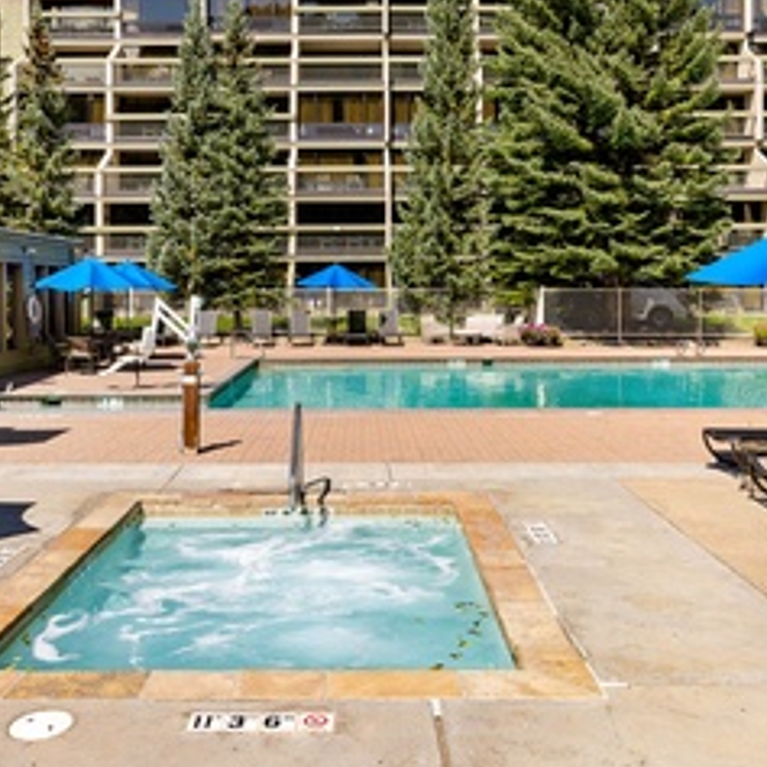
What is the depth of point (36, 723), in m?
4.211
